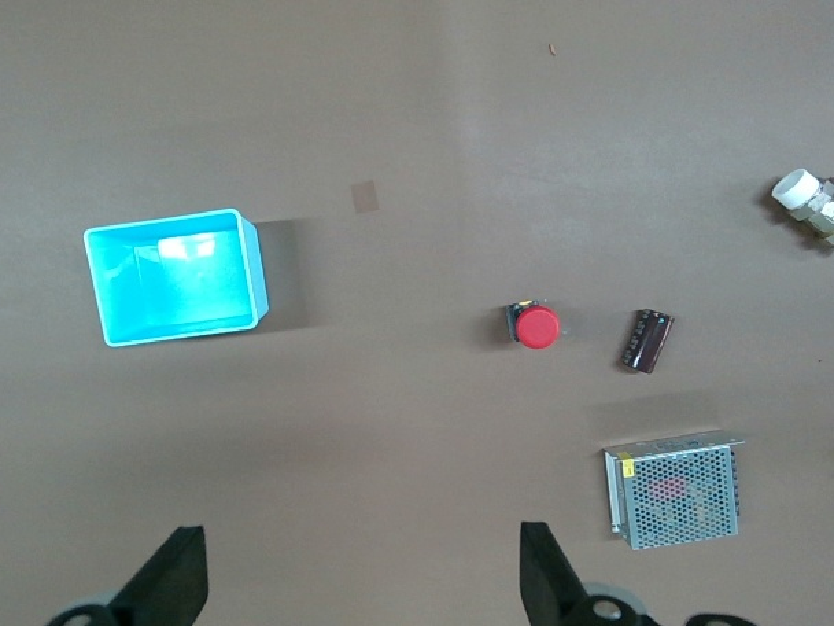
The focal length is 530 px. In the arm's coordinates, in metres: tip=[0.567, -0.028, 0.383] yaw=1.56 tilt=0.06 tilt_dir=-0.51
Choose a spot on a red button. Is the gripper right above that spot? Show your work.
Red button: pixel (537, 326)
Where the gripper would land: (400, 342)
Error right in the picture ≈ 0.124 m
Error up in the picture ≈ 0.024 m
Picture right, in the arm's axes = (cos(yaw), sin(yaw)) = (cos(1.56), sin(1.56)) = (0.011, 1.000)
Picture up, in the arm's axes = (-sin(yaw), cos(yaw)) = (-1.000, 0.011)
Move = error right * picture right + error up * picture up = 0.124 * (0.011, 1.000) + 0.024 * (-1.000, 0.011) = (-0.023, 0.124) m
New position = tip + move = (0.567, -0.028) + (-0.023, 0.124) = (0.544, 0.096) m
Length of the move = sqrt((-0.023)^2 + 0.124^2) = 0.126 m
Lined up (within 0.02 m)? 0.126 >= 0.02, so no
